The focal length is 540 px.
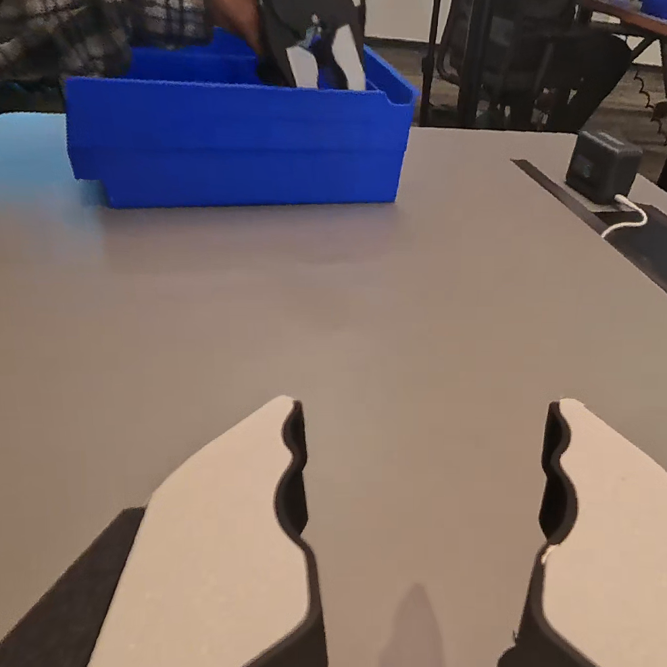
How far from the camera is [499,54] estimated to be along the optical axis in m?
2.44

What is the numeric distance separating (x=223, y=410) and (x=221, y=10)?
1.305 ft

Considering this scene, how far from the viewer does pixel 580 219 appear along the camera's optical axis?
60.4 cm

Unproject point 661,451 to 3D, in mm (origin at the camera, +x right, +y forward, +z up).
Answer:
(211, 312, -74)

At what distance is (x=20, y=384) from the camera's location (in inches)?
13.83

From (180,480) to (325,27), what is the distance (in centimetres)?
56.1

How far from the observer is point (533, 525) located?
0.871 feet

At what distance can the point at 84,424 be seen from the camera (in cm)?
32.6

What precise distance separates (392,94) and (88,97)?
0.27 m

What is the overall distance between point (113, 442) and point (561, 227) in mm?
482

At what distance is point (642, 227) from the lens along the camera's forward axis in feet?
1.95

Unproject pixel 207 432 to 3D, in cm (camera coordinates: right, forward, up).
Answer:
(-6.9, 32.2, -6.0)

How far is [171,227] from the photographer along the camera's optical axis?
525 mm

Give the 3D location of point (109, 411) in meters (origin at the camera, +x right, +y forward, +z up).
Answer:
(-0.123, 0.335, -0.049)

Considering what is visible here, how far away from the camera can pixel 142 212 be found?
546mm

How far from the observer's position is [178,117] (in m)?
0.51
